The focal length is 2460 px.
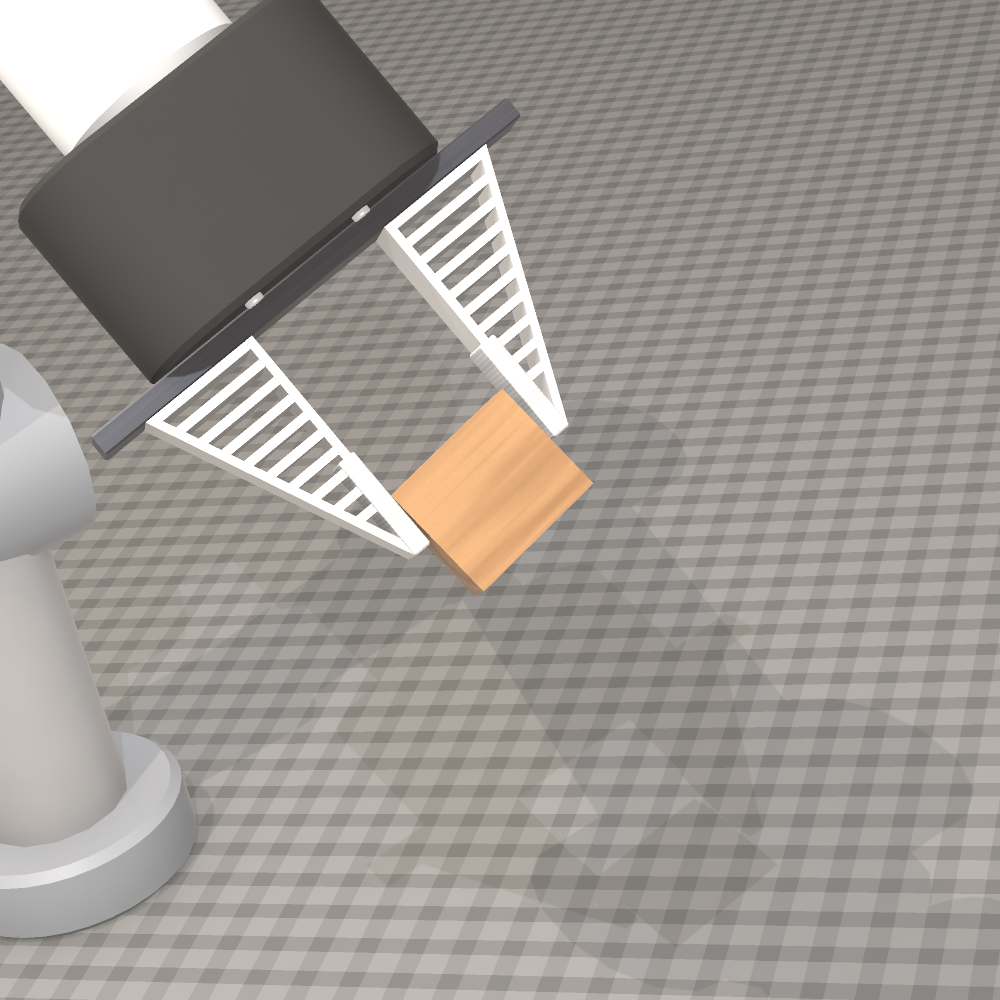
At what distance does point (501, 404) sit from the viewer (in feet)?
2.010

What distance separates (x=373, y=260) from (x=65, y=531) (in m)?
0.682

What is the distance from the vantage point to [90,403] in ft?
5.139

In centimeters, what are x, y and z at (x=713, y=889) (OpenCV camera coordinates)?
(8.8, 16.0, 100.7)

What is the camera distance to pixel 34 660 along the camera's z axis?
1036mm

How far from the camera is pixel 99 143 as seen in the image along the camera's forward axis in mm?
584

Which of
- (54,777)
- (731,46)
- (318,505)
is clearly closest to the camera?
(318,505)

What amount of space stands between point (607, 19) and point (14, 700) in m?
1.150

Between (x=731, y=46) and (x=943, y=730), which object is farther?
(x=731, y=46)

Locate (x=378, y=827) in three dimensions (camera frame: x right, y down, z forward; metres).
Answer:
(-0.054, 0.146, 1.094)

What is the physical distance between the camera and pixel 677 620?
47.03 inches

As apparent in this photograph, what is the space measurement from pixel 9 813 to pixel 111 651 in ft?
0.732

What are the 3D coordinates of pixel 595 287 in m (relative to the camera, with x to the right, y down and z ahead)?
(0.061, -0.135, 1.564)

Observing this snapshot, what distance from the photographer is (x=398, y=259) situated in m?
0.623

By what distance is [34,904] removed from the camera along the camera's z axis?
1.058 meters

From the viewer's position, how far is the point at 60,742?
1055mm

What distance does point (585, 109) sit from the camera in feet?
6.098

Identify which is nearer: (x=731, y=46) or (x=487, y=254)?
(x=487, y=254)

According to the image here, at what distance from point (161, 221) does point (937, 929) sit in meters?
0.506

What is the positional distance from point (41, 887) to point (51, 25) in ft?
1.808

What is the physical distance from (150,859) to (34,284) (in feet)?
2.582

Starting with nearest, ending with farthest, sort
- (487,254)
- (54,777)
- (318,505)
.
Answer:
(318,505) < (54,777) < (487,254)

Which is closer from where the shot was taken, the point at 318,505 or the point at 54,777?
the point at 318,505
